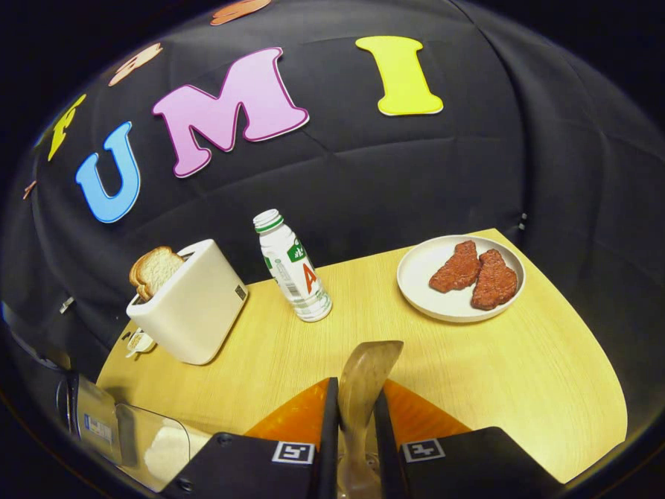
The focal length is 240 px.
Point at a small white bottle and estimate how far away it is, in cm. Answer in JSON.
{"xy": [293, 264], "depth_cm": 32.1}
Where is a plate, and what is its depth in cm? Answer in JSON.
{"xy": [421, 287], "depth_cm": 36.1}
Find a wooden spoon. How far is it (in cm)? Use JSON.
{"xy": [368, 369], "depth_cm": 10.8}
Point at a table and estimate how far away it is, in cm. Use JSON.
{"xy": [508, 372], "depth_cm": 20.4}
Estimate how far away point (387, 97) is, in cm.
38.8
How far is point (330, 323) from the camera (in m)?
0.368
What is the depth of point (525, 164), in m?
0.493
